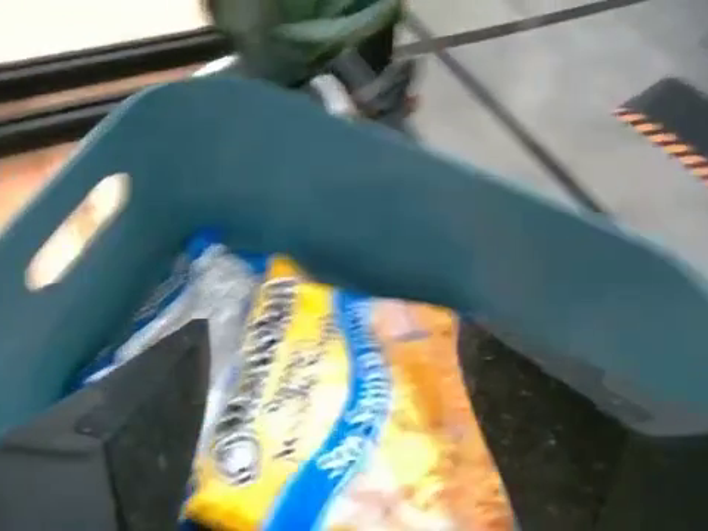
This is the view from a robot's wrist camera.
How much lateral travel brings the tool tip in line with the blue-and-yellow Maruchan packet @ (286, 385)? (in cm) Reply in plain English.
About 1.0cm left, I think.

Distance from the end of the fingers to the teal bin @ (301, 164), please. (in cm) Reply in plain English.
About 15.1cm straight-line.

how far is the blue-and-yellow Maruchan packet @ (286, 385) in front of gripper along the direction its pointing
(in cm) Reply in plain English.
It's 8.8cm.

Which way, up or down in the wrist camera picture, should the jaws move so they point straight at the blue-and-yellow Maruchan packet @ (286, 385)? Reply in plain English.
That's a move down.

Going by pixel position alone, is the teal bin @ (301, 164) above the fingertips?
Yes.

